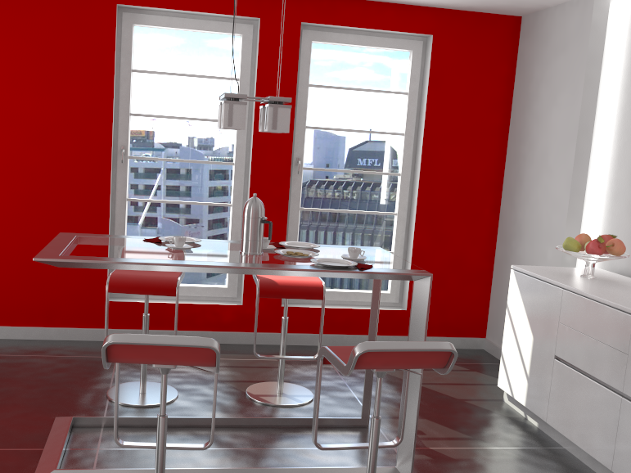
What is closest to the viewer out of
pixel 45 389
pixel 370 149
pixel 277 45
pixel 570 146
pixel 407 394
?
pixel 407 394

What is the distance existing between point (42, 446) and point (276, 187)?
2602 millimetres

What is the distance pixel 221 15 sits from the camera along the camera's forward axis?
5.21 metres

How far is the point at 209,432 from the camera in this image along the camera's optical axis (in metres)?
3.78

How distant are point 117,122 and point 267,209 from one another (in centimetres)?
126

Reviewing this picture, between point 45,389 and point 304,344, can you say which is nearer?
point 45,389

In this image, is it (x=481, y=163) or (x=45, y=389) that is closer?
(x=45, y=389)

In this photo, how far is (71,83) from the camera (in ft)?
16.4

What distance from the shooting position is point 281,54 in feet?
17.3

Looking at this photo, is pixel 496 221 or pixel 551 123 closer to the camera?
pixel 551 123

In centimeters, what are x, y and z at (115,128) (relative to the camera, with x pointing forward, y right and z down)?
(522, -145, -78)

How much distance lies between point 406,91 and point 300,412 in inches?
106

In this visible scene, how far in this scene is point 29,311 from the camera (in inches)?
202

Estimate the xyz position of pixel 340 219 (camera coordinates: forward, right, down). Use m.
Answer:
(5.66, 0.19, -0.13)

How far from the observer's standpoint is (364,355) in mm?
2591

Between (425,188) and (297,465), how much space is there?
9.10 ft

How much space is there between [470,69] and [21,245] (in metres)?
3.56

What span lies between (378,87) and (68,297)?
9.16 ft

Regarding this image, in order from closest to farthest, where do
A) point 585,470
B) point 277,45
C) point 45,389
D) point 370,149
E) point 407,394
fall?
point 407,394, point 585,470, point 45,389, point 277,45, point 370,149

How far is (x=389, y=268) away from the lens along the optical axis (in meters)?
3.32

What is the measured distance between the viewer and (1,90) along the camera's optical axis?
16.1 feet

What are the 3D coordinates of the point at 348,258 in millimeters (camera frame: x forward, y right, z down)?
(3438, 154, 103)

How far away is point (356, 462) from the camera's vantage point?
11.7 ft
